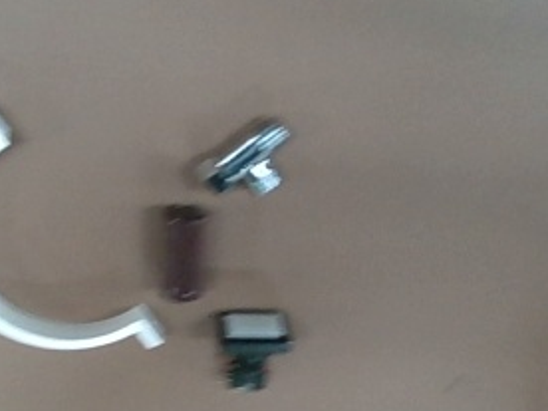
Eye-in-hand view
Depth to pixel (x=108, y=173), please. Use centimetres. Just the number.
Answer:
50.3
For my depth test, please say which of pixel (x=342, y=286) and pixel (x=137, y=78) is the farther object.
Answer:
pixel (x=342, y=286)
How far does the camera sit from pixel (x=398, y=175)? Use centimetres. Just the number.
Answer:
53.9
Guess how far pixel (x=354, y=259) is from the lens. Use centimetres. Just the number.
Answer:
55.8
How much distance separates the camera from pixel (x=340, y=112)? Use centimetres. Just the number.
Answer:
51.5
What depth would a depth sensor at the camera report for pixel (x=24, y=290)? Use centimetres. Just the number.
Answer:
52.4
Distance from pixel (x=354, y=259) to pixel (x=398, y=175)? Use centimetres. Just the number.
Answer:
6.7
